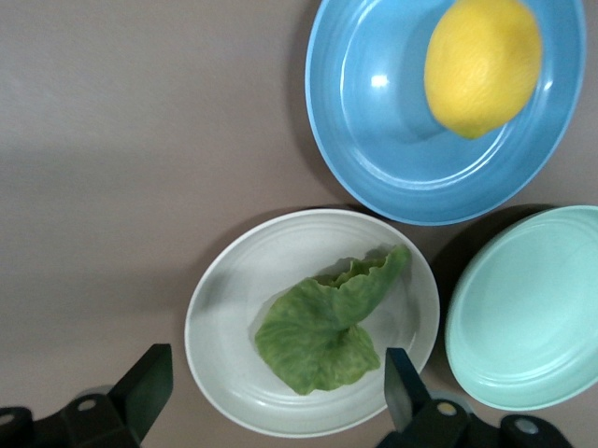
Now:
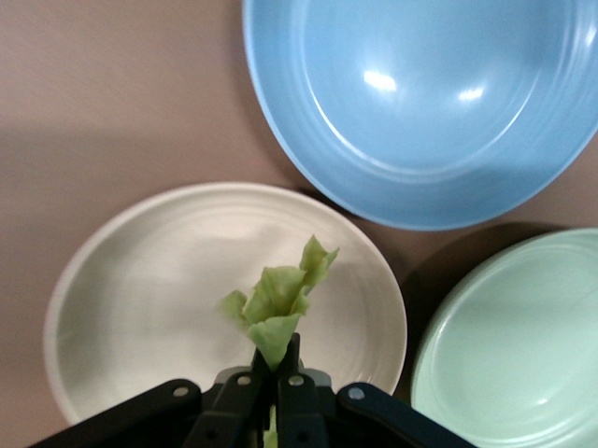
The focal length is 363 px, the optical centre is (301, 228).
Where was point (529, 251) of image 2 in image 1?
[523, 228]
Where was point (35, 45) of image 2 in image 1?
[151, 128]
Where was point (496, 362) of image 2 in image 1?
[507, 315]
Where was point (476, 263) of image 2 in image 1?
[484, 241]
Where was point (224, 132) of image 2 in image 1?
[289, 170]
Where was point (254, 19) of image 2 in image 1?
[312, 94]
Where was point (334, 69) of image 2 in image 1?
[366, 115]
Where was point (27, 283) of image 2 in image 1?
[155, 299]
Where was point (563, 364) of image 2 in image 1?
[560, 310]
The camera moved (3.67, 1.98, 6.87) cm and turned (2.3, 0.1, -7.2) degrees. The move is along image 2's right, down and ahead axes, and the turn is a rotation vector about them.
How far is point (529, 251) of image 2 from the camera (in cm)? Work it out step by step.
Match in image 1: (523, 228)
Lens distortion: small
Corrected for the turn = (523, 228) rotated by (-2.3, -0.1, 7.2) degrees = (520, 270)
Shift in y = 270 - 251 = 19 px
Pixels from centre = 270 - 228 = 42 px
Depth = (focal length * move down - pixels from centre * move ahead) / shift = (363 * 1.98 - 42 * 6.87) / 19 = (718.74 - 288.54) / 19 = 430.2 / 19 = 22.6 cm
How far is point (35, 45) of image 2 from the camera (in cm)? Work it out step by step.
Match in image 1: (151, 128)
Lens distortion: small
Corrected for the turn = (151, 128) rotated by (-2.3, -0.1, 7.2) degrees = (165, 126)
Shift in x = 165 - 35 = 130 px
Pixels from centre = 165 - 301 = -136 px
Depth = (focal length * move right - pixels from centre * move ahead) / shift = (363 * 3.67 - (-136) * 6.87) / 130 = (1332.21 - (-934.32)) / 130 = 2266.53 / 130 = 17.4 cm
